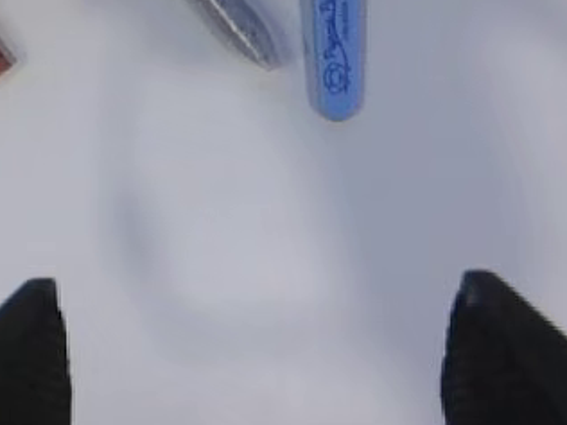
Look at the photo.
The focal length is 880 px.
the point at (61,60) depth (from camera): 12.7 inches.
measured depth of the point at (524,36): 12.5 inches.
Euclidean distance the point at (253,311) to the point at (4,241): 3.8 inches.
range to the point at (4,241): 13.1 inches.
